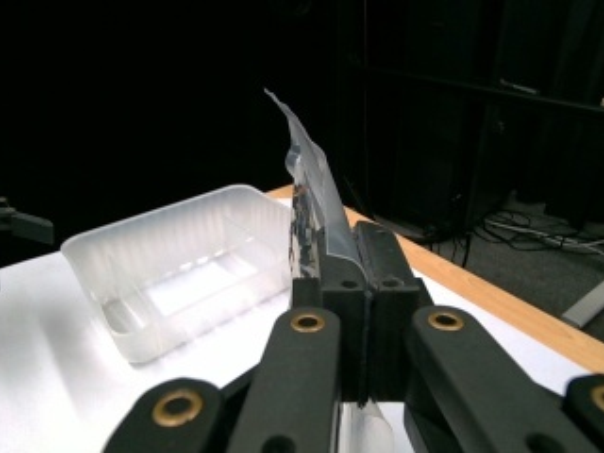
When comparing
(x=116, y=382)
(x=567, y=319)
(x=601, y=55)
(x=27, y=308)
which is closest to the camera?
(x=116, y=382)

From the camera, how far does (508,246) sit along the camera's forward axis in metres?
1.828

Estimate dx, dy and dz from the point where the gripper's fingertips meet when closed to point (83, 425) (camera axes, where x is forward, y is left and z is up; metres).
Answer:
(0.246, 0.200, -0.165)

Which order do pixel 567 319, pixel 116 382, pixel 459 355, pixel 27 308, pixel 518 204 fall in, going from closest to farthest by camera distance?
pixel 459 355 < pixel 116 382 < pixel 27 308 < pixel 567 319 < pixel 518 204

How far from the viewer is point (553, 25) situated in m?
1.698

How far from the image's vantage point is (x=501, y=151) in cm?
173.8

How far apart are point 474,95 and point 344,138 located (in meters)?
0.585

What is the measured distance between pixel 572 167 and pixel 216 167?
1.627 m

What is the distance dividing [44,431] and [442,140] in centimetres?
162.5

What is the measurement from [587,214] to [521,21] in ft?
3.268

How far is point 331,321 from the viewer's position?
2.75 inches

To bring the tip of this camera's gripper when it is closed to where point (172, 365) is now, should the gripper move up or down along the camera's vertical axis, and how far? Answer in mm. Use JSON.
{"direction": "down", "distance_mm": 132}

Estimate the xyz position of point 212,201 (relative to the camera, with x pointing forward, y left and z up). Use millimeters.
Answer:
(541, 116, 33)

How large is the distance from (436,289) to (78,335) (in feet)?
1.356

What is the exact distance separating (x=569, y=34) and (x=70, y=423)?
2128 mm

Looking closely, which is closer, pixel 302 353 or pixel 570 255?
pixel 302 353

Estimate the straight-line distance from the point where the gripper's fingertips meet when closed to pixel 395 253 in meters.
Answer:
0.020

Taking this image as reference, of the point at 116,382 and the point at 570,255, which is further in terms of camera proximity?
the point at 570,255

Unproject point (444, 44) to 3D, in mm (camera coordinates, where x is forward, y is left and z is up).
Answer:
(1493, -528, 675)

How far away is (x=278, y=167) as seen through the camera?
5.609 ft

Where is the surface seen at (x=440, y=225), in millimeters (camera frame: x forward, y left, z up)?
(1823, -625, 4)

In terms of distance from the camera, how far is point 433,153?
172.0 cm

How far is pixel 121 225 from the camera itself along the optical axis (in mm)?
480

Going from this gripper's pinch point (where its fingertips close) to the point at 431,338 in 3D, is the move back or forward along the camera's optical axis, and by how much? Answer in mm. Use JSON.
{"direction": "back", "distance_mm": 47}

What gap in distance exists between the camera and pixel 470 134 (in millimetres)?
1597

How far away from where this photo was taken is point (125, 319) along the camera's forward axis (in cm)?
46.9

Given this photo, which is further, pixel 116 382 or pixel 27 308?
pixel 27 308
